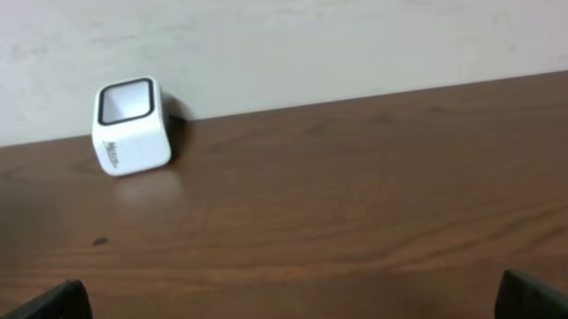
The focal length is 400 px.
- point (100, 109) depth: 52 cm
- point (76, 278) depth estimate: 36 cm
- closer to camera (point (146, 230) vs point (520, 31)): point (146, 230)
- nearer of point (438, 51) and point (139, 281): point (139, 281)
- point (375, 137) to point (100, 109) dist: 35 cm
